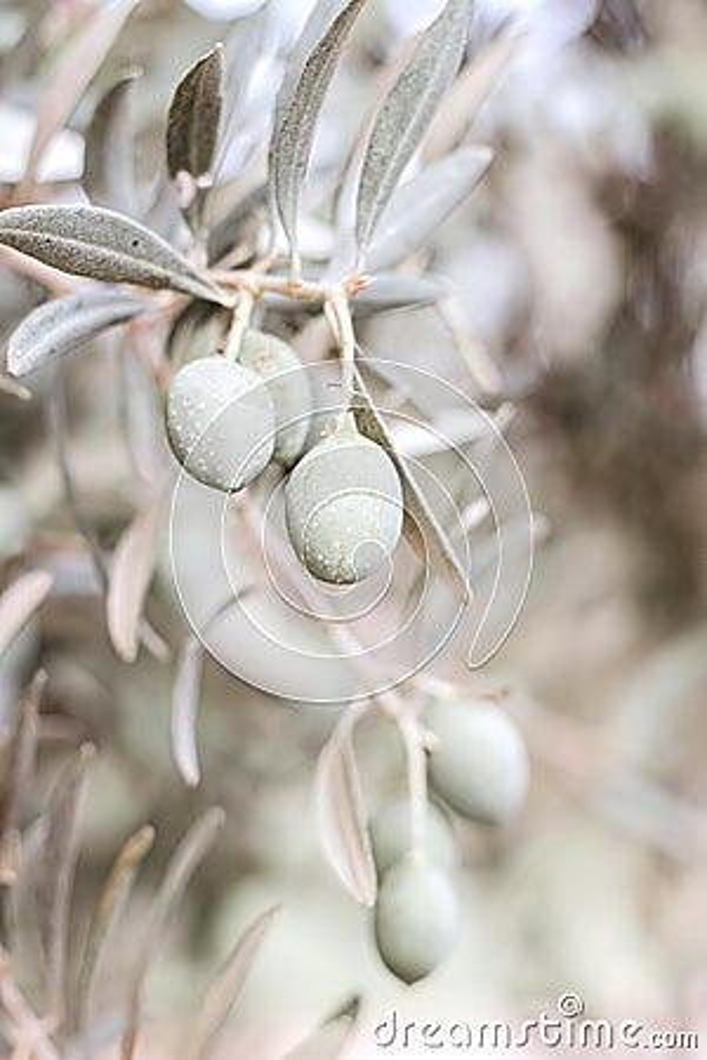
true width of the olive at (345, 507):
15 mm
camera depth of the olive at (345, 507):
301 mm
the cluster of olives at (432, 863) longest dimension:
45 mm
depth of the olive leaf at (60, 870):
395 mm
